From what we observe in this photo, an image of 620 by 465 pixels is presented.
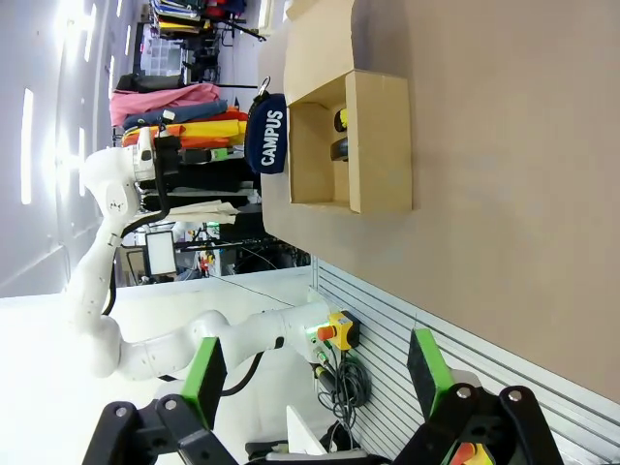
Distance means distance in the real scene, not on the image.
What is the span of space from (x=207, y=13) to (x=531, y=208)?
16.203ft

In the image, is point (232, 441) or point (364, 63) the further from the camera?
point (232, 441)

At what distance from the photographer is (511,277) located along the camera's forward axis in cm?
31.6

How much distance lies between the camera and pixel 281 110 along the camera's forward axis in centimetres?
78.9

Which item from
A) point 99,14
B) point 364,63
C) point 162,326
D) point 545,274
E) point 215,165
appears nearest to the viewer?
point 545,274

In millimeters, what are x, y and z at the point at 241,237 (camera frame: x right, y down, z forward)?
(-578, -15, 2879)

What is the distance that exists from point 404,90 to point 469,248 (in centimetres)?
22.1

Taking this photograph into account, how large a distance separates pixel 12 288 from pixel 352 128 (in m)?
3.097

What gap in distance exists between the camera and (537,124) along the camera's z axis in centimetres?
26.6

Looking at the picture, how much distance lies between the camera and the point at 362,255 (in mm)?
592

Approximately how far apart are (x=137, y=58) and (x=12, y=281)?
6.454 m

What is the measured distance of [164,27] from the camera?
4197 mm

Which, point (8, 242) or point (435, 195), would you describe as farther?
point (8, 242)

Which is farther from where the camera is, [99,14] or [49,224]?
[99,14]

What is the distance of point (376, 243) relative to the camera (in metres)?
0.547

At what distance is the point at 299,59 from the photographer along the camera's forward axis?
0.543m

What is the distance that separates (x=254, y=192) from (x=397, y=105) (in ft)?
6.168

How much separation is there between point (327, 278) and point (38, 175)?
3564 millimetres

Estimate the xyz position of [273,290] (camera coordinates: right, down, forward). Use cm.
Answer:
(-22.8, 30.8, 211.3)

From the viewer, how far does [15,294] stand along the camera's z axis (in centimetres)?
216.1

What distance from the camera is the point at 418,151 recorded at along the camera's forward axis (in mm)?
429

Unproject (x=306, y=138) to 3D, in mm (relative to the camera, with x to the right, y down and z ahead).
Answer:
(-8, -186, 623)

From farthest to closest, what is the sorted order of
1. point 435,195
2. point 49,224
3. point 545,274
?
point 49,224 > point 435,195 > point 545,274
